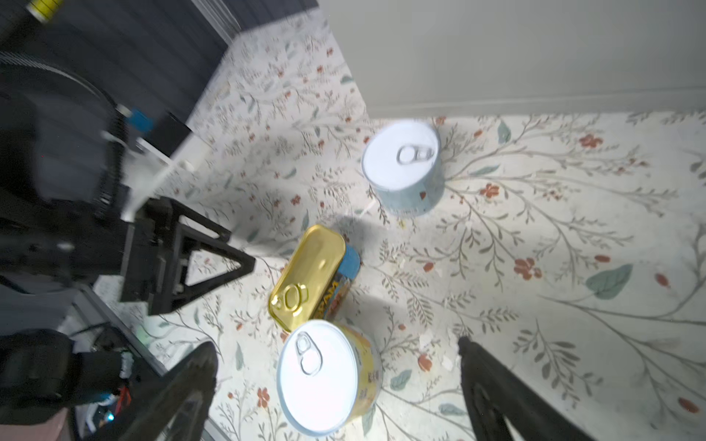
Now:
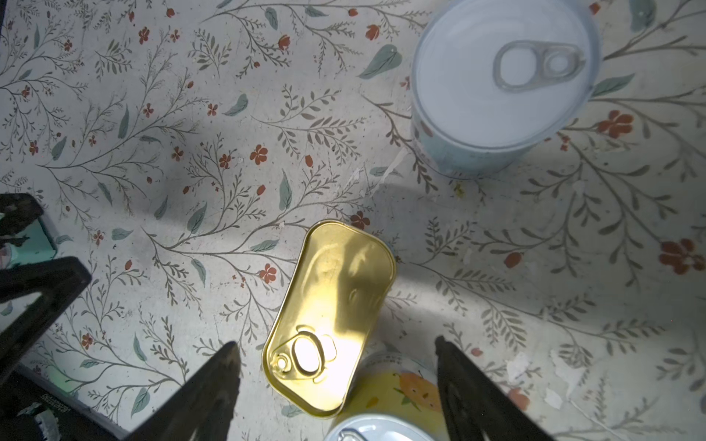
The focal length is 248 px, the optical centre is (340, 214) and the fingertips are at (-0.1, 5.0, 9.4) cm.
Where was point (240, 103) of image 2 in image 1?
[292, 172]
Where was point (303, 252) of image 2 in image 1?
[301, 243]
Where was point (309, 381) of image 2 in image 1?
[290, 313]
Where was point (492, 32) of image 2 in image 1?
[397, 141]
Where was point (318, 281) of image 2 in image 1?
[305, 259]
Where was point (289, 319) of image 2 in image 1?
[287, 279]
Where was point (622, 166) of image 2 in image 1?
[493, 213]
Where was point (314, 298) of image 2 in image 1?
[302, 268]
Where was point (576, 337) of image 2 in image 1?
[463, 320]
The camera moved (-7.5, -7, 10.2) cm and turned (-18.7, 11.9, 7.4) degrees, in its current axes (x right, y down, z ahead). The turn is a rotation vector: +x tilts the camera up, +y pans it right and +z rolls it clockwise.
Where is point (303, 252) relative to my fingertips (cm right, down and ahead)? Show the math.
Match in image 1: (301, 243)
Lens distortion: small
Corrected for the turn = (301, 243) rotated by (18.7, -11.9, -7.4) degrees = (243, 169)
Parallax in y = 169 - 252 = -83 px
Pixels from centre = 169 - 214 = -45 px
Depth = (focal length * move down - pixels from centre * move ahead) / parallax = (248 * (-7) - (-45) * 10.2) / (-83) = (-1736 - (-459)) / (-83) = -1277 / (-83) = 15.4 cm
Right of the camera ~ -2.3 cm
Down from the camera ~ 2.2 cm
Offset = (right, down, depth) - fingertips = (-2.3, 2.2, 15.4) - (-0.1, 5.0, 9.4) = (-2.2, -2.8, 6.0) cm
Between the fingers? no
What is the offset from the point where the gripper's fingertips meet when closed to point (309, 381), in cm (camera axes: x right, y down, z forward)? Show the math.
Match in image 1: (290, 313)
Lens distortion: small
Corrected for the turn = (290, 313) rotated by (18.7, -11.9, -7.4) degrees = (247, 239)
Parallax in y = 239 - 381 = -142 px
Pixels from centre = 239 - 214 = 25 px
Depth = (focal length * move down - pixels from centre * move ahead) / parallax = (248 * (-7) - 25 * 10.2) / (-142) = (-1736 - 255) / (-142) = -1991 / (-142) = 14.0 cm
Right of the camera ~ -1.8 cm
Down from the camera ~ 8.8 cm
Offset = (right, down, depth) - fingertips = (-1.8, 8.8, 14.0) - (-0.1, 5.0, 9.4) = (-1.7, 3.8, 4.6) cm
Between the fingers? no
